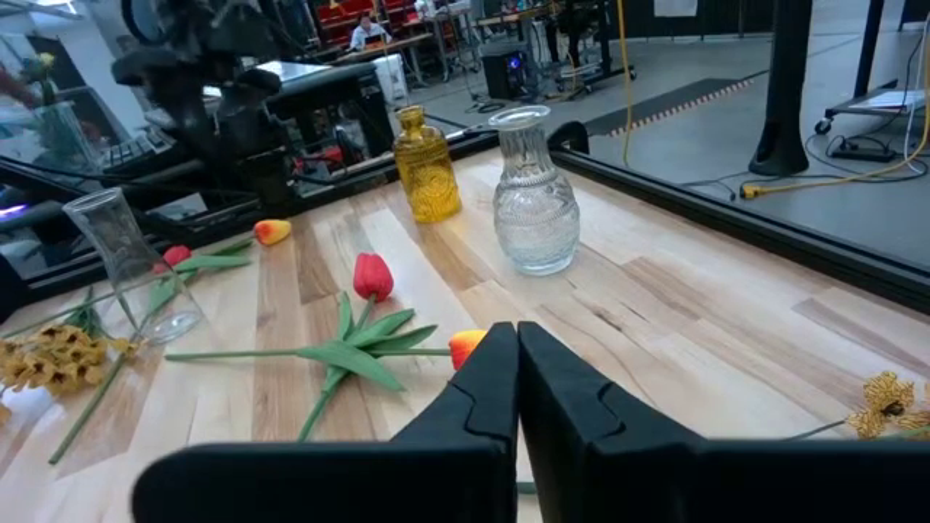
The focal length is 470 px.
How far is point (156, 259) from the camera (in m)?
0.426
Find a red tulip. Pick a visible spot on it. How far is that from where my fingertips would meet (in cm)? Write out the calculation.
Where the fingertips would meet: pixel (517, 343), depth: about 10.9 cm
Red tulip: pixel (372, 282), depth: about 40.7 cm
Ahead = object depth - fingertip depth = 40.7 - 10.9 = 29.8 cm
Right of the fingertips: about -9.7 cm
Down from the fingertips: about -0.2 cm
Distance = sqrt(ahead^2 + right^2 + down^2) = sqrt(29.8^2 + (-9.7)^2 + (-0.2)^2) = 31.3 cm
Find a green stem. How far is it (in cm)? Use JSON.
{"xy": [121, 358], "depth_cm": 43.4}
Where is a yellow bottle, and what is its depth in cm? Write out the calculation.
Location: (422, 147)
Edges: (410, 106), (437, 219)
Span in the image = sqrt((437 - 410)^2 + (219 - 106)^2) = 116 px
Physical span: about 13.2 cm
Distance from the camera = focal length * physical span / span in the image = 470 * 13.2 / 116 = 53.5 cm
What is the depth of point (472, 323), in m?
0.369
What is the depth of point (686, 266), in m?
0.373
